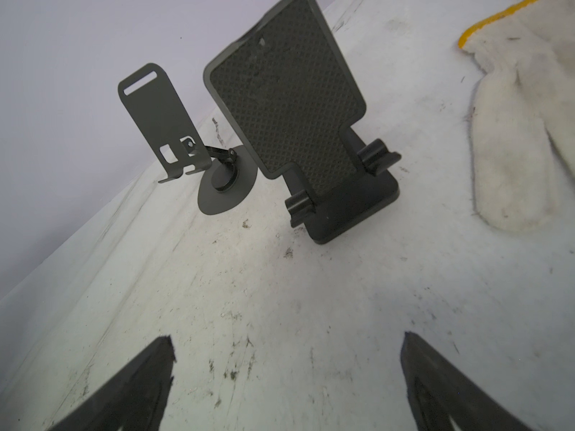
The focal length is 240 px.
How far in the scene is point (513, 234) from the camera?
13.0 centimetres

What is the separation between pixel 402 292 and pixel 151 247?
0.265 metres

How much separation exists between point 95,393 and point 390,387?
127 millimetres

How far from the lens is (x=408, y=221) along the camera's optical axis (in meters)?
0.158

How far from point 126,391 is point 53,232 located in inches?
20.47

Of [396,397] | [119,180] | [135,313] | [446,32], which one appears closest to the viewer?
[396,397]

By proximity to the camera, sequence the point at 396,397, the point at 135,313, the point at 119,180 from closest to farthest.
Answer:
the point at 396,397 < the point at 135,313 < the point at 119,180

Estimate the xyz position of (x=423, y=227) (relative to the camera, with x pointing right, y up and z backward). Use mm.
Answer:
(84, -7, -153)

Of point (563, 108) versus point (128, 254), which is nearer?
point (563, 108)

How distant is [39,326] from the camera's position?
325 millimetres

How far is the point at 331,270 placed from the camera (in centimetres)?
16.9

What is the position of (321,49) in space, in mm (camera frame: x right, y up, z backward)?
(17, 80, -123)

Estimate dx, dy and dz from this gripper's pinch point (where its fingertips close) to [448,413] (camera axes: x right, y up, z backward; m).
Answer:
(0.048, -0.005, 0.025)

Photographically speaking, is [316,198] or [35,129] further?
[35,129]

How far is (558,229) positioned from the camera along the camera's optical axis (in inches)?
4.84

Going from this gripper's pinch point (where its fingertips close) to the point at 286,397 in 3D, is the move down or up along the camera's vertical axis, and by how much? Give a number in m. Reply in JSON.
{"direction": "down", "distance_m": 0.054}

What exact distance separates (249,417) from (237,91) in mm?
182

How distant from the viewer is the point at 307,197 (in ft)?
0.496

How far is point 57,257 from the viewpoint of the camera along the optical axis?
39.6 centimetres

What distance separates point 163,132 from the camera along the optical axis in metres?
0.207

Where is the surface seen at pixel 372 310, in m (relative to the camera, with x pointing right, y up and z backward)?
(0.050, -0.053, -0.147)

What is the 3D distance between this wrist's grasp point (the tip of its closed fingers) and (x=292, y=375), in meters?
0.072

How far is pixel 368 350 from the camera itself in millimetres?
139

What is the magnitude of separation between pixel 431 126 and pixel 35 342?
1.645 feet

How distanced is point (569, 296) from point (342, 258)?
4.15 inches

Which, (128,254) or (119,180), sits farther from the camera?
(119,180)

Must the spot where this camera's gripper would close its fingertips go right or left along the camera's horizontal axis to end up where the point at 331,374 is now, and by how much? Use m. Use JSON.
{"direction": "right", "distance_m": 0.028}
